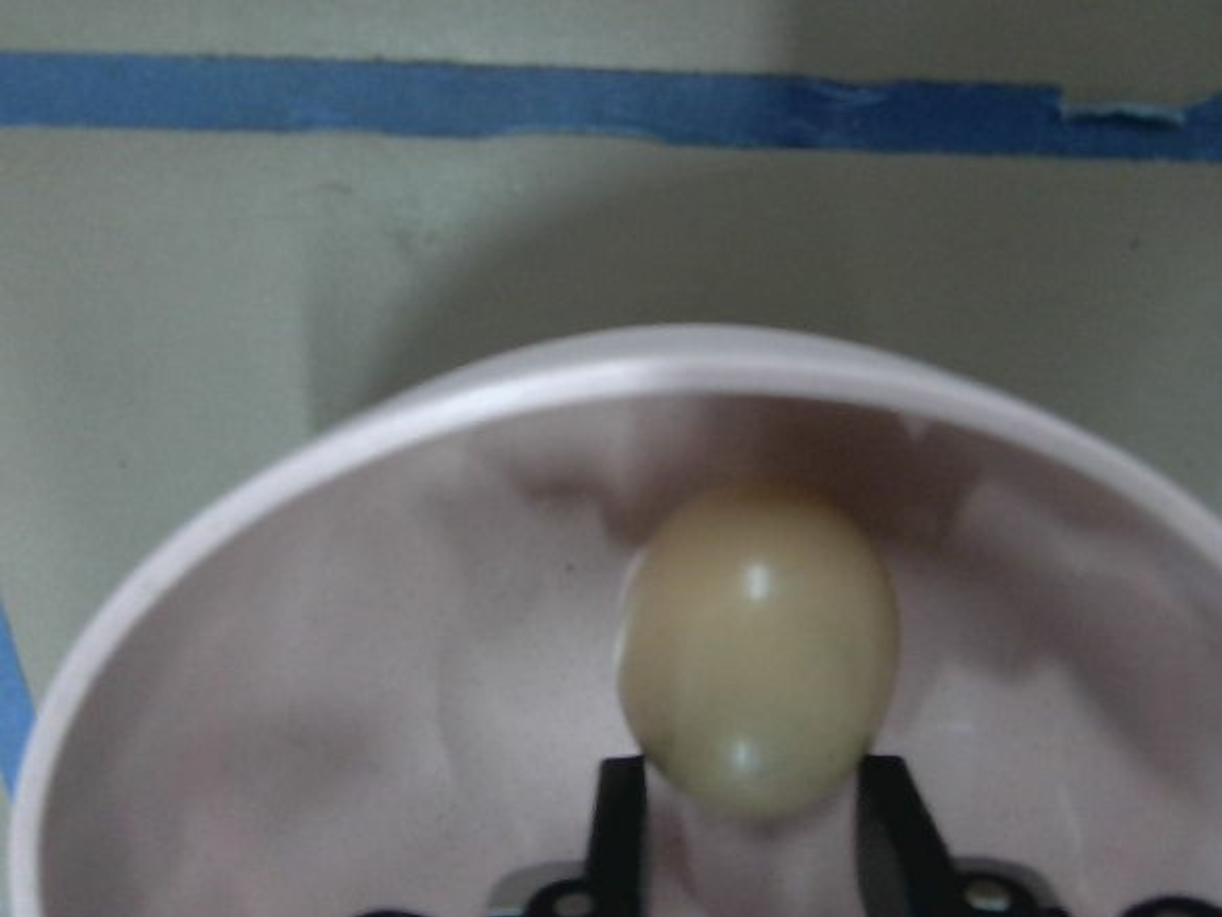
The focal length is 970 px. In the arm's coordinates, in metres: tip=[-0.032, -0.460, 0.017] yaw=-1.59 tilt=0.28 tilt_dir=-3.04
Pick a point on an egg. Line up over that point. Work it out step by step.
Egg: pixel (760, 641)
Spot straight below the gripper: (736, 721)
Error right in the picture ≈ 0.000 m
Error up in the picture ≈ 0.040 m
Picture right, in the arm's axes = (cos(yaw), sin(yaw)) = (cos(-1.59), sin(-1.59)) = (-0.019, -1.000)
Picture up, in the arm's axes = (-sin(yaw), cos(yaw)) = (1.000, -0.019)
Move = error right * picture right + error up * picture up = 0.000 * (-0.019, -1.000) + 0.040 * (1.000, -0.019) = (0.040, -0.001) m
Target = tip + move = (-0.032, -0.460) + (0.040, -0.001) = (0.008, -0.461) m
Distance to move = sqrt(0.040^2 + (-0.001)^2) = 0.040 m
Lined up before moving (within 0.02 m)? 0.040 >= 0.02, so no
